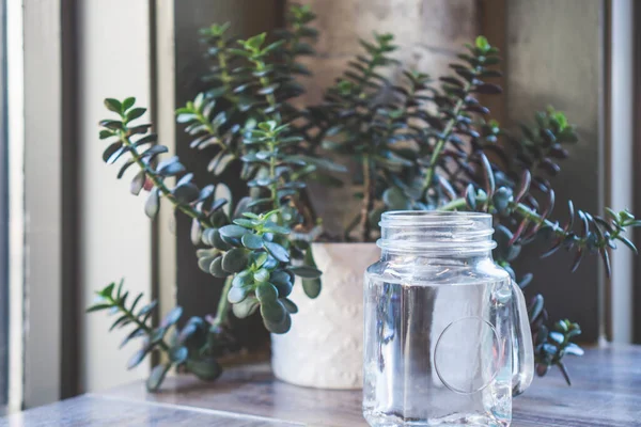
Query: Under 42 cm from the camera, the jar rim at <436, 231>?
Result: no
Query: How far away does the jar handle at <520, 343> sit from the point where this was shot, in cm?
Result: about 75.7 cm
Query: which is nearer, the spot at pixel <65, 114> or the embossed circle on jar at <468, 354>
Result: the embossed circle on jar at <468, 354>
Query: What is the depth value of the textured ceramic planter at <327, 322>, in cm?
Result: about 89.1 cm
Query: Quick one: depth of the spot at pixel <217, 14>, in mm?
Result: about 998 mm
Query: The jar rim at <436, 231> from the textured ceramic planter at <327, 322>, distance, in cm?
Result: about 17.2 cm
